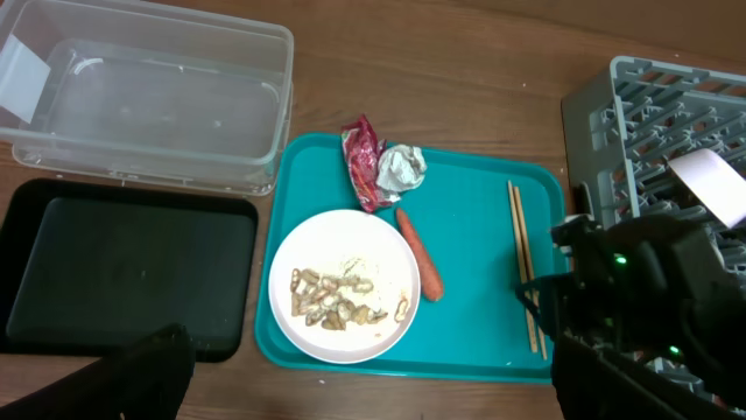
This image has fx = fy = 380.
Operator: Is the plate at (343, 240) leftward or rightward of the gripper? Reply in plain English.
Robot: left
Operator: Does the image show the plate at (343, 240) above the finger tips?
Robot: Yes.
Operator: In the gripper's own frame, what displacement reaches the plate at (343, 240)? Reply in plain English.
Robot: The gripper should go 41 millimetres left, 178 millimetres down and 354 millimetres forward.
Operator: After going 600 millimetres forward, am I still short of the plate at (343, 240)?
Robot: No
